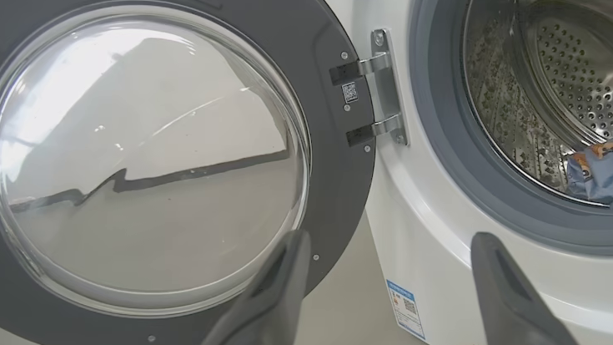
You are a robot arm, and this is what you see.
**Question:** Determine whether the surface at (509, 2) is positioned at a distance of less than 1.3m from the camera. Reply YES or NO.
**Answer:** YES

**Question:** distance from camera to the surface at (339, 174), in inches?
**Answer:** Estimated at 19.0in.

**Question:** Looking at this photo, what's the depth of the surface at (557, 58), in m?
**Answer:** I'd say 0.652m.

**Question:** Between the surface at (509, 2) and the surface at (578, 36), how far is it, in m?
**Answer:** They're about 0.123m apart.

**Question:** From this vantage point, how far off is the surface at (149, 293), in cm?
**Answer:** Maybe 45.9cm.

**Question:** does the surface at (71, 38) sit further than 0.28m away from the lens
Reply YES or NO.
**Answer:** YES

